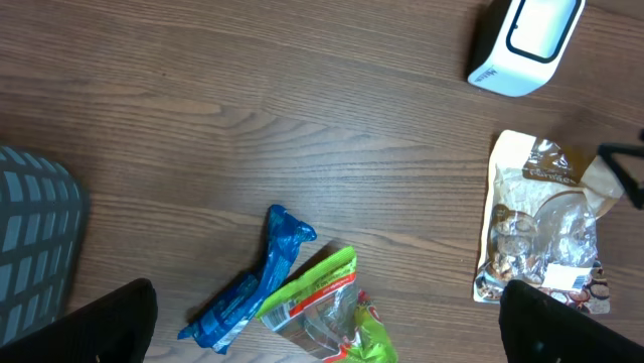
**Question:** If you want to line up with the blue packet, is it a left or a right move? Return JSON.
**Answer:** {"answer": "left"}

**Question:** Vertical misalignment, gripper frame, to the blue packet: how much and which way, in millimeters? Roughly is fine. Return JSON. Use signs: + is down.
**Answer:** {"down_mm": 215}

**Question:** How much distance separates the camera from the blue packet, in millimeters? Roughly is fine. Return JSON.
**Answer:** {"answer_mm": 341}

